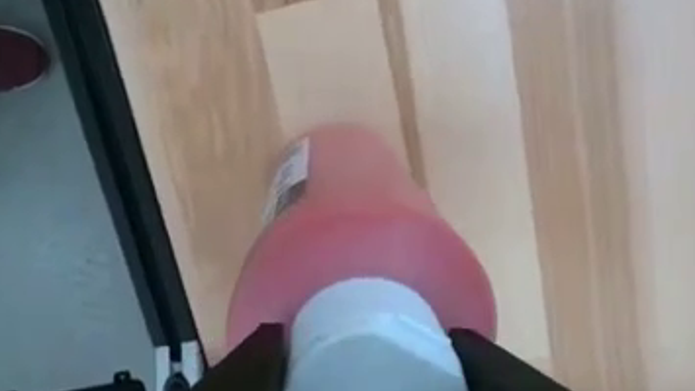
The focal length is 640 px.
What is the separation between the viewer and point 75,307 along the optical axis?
107.6 cm

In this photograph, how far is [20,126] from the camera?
1.008 meters

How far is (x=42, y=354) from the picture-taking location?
1097 mm

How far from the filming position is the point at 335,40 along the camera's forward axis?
233mm

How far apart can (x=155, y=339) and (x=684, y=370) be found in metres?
0.218

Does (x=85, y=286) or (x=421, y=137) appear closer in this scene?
(x=421, y=137)

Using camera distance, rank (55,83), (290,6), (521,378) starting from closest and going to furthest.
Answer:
(521,378) < (290,6) < (55,83)

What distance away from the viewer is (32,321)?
1082 millimetres

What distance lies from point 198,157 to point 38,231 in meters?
0.932

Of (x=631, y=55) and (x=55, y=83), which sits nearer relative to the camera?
(x=631, y=55)

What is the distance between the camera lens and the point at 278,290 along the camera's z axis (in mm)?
110

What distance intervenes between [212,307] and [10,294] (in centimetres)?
98.2

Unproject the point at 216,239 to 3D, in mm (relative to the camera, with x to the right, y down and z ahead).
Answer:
(-52, 18, 250)

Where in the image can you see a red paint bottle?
(353, 262)

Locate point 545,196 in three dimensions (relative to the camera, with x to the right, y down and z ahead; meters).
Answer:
(0.074, 0.001, 0.246)

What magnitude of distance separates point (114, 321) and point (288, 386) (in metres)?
1.090

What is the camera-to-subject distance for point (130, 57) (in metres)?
0.234

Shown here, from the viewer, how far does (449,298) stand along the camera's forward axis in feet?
0.372
